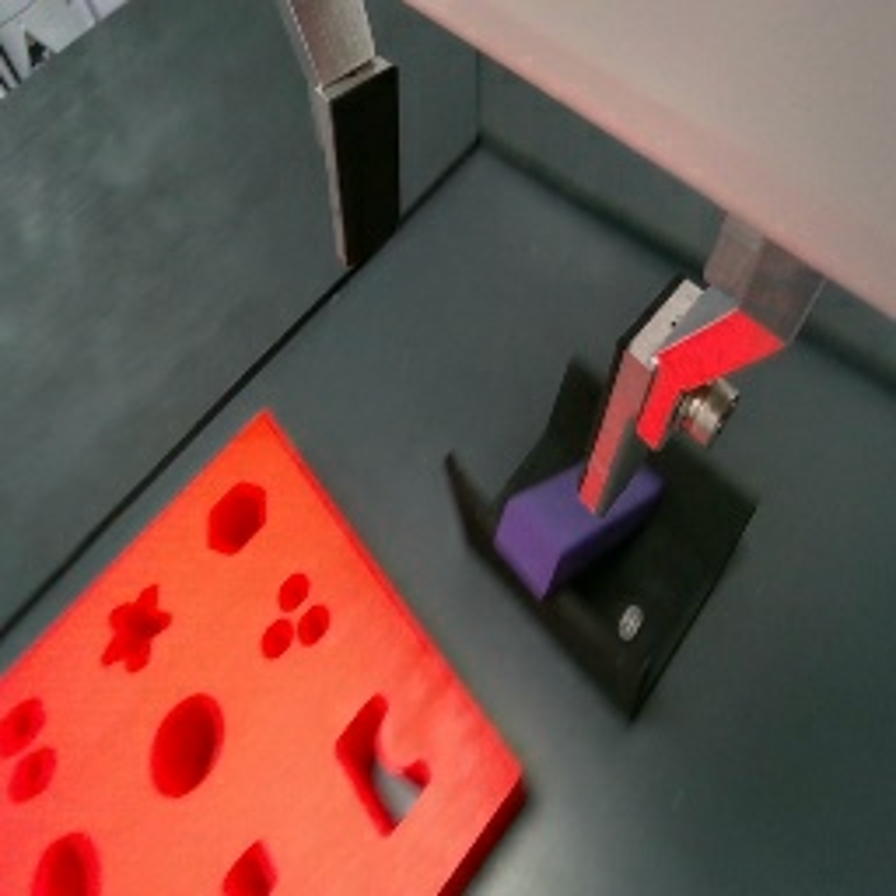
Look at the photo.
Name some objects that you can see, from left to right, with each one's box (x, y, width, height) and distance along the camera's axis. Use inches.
1. red shape sorting board: [0, 416, 522, 480], 10.8 in
2. black plastic holder: [444, 360, 312, 358], 11.5 in
3. purple block: [494, 466, 168, 132], 9.7 in

